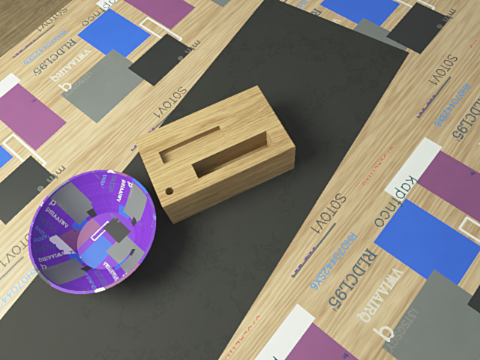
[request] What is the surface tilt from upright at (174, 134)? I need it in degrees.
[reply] 90
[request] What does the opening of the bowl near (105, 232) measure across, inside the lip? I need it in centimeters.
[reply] 13.7
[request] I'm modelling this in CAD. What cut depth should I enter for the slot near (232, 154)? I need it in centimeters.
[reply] 3.2
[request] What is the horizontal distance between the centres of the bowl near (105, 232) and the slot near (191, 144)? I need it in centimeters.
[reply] 14.5
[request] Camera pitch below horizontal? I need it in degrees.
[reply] 64
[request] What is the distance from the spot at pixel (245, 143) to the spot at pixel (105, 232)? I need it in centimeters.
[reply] 19.8
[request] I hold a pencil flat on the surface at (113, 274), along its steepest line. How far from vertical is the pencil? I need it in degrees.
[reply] 40
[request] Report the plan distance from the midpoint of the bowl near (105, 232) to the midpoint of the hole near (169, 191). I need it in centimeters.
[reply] 9.3
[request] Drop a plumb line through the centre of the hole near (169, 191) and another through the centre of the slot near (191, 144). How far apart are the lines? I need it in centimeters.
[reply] 6.3
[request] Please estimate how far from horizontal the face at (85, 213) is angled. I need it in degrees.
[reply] 48
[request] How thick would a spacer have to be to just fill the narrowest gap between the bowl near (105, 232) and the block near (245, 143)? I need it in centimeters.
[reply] 0.8
